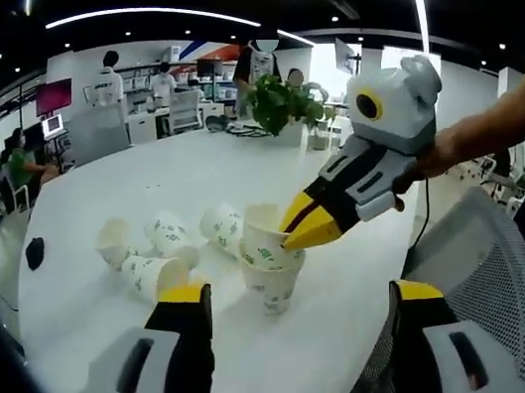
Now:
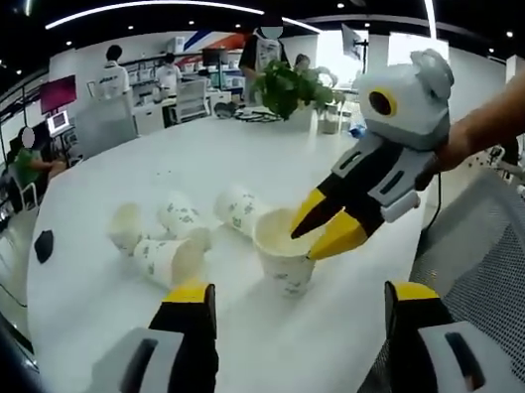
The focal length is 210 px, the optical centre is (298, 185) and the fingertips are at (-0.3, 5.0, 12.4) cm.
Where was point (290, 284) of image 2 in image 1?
[268, 299]
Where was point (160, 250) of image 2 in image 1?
[147, 268]
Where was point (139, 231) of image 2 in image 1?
[127, 247]
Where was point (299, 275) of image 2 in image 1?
[278, 290]
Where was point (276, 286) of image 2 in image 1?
[258, 300]
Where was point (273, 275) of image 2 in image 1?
[256, 288]
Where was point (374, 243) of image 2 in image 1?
[358, 261]
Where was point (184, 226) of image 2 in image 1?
[170, 244]
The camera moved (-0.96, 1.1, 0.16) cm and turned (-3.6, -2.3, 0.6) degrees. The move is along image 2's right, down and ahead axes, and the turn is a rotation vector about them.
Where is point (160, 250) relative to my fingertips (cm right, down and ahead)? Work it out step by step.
Same point in image 1: (147, 268)
Lens distortion: too large to triangulate
Estimated depth ≈ 19.7 cm
Right of the camera ≈ -16.1 cm
Down from the camera ≈ 7.5 cm
Offset = (right, down, depth) - fingertips = (-16.1, 7.5, 19.7) - (-0.3, 5.0, 12.4) = (-15.8, 2.5, 7.3) cm
Would closing now pinch that exact spot? no
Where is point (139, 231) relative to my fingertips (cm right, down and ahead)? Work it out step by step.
Same point in image 1: (127, 247)
Lens distortion: too large to triangulate
Estimated depth ≈ 21.6 cm
Right of the camera ≈ -21.3 cm
Down from the camera ≈ 6.1 cm
Offset = (right, down, depth) - fingertips = (-21.3, 6.1, 21.6) - (-0.3, 5.0, 12.4) = (-21.0, 1.1, 9.2) cm
Would closing now pinch that exact spot? no
